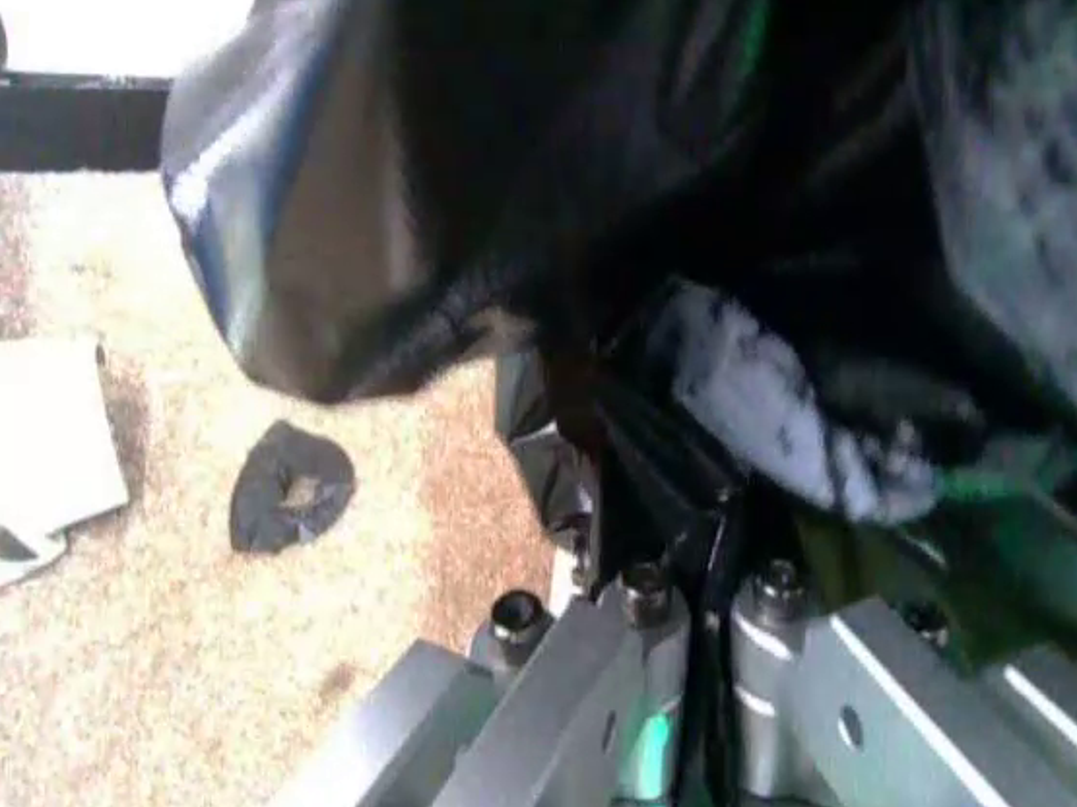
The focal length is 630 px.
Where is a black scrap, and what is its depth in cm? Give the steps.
Position in the image: (290, 462)
Endpoints: (240, 477), (336, 518)
Size in pixels = sqrt((336 - 240)^2 + (518 - 477)^2) = 104 px
Actual size: about 5.6 cm
Depth = focal length * actual size / size in pixels = 630 * 5.6 / 104 = 33.9 cm
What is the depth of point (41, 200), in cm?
40.3
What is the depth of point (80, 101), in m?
0.401
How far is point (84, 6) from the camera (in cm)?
37.4
